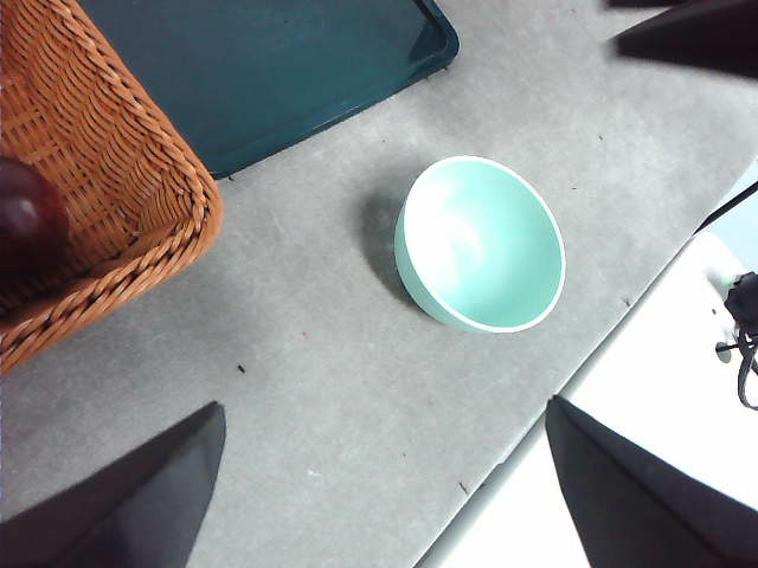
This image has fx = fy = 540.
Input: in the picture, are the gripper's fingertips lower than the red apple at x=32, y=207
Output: yes
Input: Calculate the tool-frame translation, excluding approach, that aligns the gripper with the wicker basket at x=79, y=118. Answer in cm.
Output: 16.6 left, then 5.3 up
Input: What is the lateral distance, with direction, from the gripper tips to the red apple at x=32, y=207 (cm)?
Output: 16.1 left
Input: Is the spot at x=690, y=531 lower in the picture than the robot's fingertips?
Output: yes
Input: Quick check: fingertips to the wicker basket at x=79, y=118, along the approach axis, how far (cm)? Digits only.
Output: 19.8
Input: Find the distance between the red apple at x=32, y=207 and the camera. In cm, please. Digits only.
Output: 24.3
